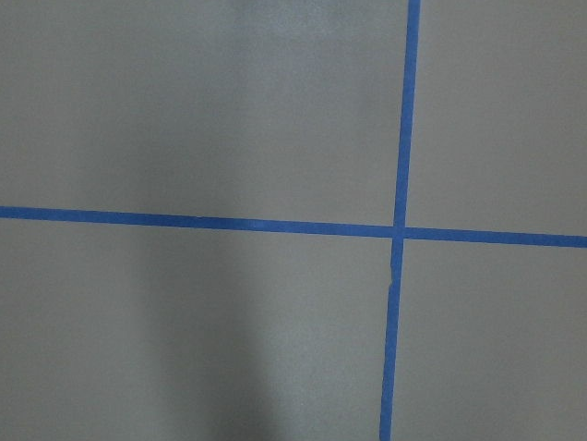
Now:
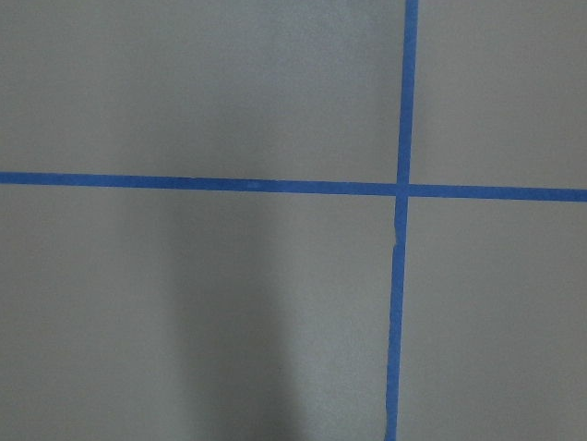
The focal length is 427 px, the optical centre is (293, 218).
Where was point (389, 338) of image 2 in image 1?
[383, 372]
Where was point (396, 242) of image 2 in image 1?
[392, 281]
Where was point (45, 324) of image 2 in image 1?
[46, 357]
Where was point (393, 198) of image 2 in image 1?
[389, 239]
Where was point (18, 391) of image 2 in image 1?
[18, 424]
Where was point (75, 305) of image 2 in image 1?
[77, 339]
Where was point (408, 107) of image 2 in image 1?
[406, 155]
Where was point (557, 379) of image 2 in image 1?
[536, 409]
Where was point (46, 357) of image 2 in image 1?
[47, 390]
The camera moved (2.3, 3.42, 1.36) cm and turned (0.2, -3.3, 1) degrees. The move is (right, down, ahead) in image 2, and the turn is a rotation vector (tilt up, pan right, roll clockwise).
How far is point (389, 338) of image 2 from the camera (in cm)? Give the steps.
Same point in image 1: (383, 372)
Lens distortion: small
With the camera's turn undone = (383, 372) rotated by (-0.2, 3.3, -1) degrees = (412, 374)
Shift in y = 374 - 338 = 36 px
Pixels from centre = 374 - 218 = 156 px
Depth = (focal length × move down - pixels from centre × move ahead) / shift = (427 × 3.42 - 156 × 1.36) / 36 = (1460.34 - 212.16) / 36 = 1248.18 / 36 = 34.7 cm
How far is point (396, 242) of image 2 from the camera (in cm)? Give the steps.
Same point in image 1: (392, 281)
Lens distortion: small
With the camera's turn undone = (392, 281) rotated by (-0.2, 3.3, -1) degrees = (419, 282)
Shift in y = 282 - 242 = 40 px
Pixels from centre = 282 - 218 = 64 px
Depth = (focal length × move down - pixels from centre × move ahead) / shift = (427 × 3.42 - 64 × 1.36) / 40 = (1460.34 - 87.04) / 40 = 1373.3 / 40 = 34.3 cm
